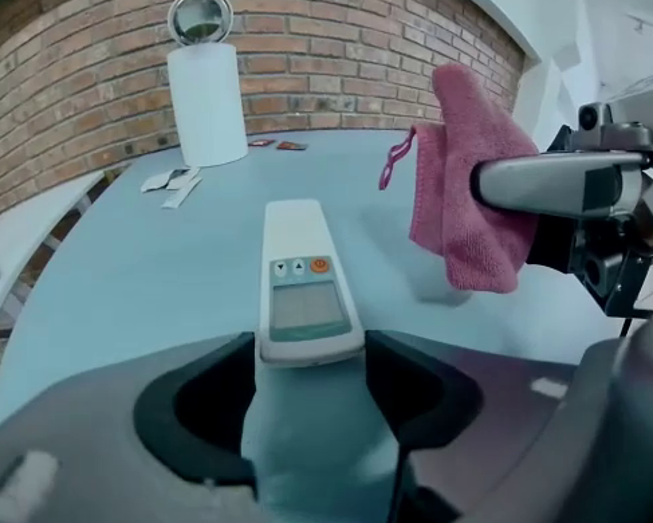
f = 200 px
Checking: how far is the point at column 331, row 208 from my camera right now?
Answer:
227 millimetres
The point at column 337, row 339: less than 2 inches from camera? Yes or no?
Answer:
no
